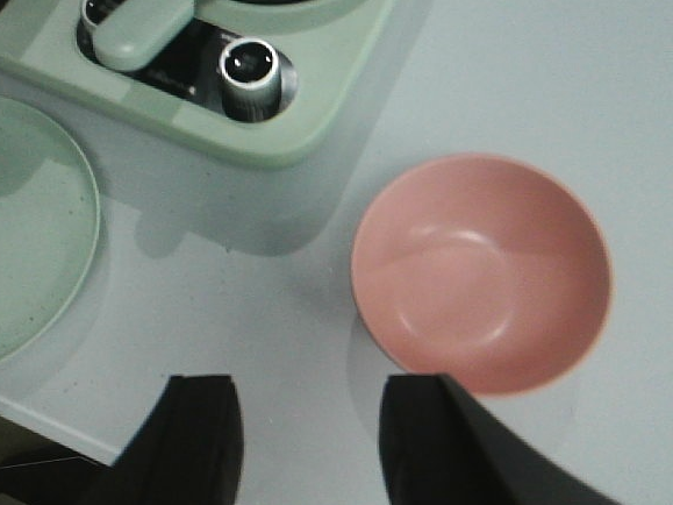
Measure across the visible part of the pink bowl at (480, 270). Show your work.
True size ~ 13.0 cm
Edge pixels: (357, 232), (606, 312)
Size in pixels = sqrt((606 - 357)**2 + (312 - 232)**2) = 262 px
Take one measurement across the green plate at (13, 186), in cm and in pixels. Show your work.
True size ~ 15.8 cm
Edge pixels: (14, 101), (14, 351)
Size in pixels = 351 - 101 = 250 px
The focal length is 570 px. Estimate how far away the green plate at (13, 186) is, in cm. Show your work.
Depth = focal length * true size / size in pixels = 570 * 15.8 / 250 = 36.0 cm
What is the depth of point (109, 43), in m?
0.285
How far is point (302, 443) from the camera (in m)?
0.330
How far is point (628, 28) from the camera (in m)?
0.416
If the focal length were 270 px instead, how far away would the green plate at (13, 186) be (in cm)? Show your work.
Depth = focal length * true size / size in pixels = 270 * 15.8 / 250 = 17.1 cm
